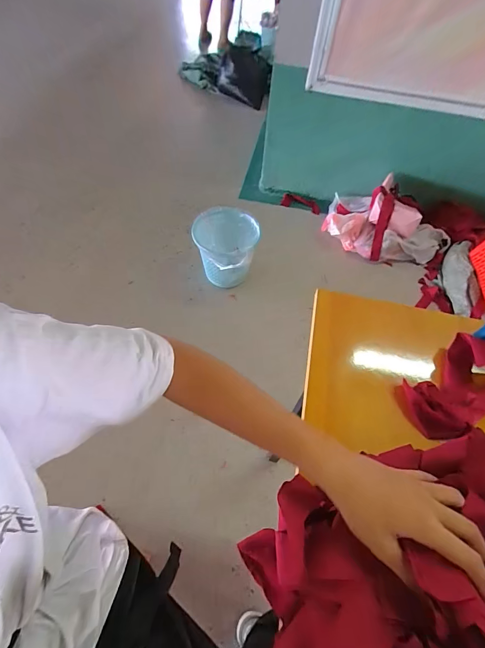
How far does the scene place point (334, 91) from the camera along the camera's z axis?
134.0cm

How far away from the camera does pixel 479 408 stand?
448 millimetres

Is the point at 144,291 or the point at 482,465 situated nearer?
the point at 482,465

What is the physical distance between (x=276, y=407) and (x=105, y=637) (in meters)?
0.36

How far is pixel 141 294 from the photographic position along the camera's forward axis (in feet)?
4.80

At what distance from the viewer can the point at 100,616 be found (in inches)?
16.29

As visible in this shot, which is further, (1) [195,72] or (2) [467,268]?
(1) [195,72]

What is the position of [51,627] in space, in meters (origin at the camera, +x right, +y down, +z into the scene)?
(-0.218, 0.347, 0.378)

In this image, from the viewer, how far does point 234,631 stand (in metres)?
0.83

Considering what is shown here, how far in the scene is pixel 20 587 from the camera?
1.013 feet

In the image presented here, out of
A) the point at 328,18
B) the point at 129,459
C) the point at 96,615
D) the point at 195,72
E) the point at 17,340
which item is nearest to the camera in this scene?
the point at 17,340

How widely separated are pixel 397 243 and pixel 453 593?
144.8cm

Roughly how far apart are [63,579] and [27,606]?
0.07 metres

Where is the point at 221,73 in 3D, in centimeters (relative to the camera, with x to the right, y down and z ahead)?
(-12.3, -148.9, 198.1)

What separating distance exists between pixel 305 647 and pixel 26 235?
1885 millimetres

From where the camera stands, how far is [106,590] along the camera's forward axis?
42.9cm

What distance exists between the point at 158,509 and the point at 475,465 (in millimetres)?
886

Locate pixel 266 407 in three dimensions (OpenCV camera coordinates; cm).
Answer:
(2.6, 9.2, 36.2)

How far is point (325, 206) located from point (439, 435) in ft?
4.88

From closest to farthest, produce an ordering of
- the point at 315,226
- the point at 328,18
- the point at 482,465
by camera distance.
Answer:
the point at 482,465, the point at 328,18, the point at 315,226

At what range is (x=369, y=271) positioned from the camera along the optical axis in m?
1.60

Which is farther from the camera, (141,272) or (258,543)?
(141,272)

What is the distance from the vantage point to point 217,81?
79.38 inches
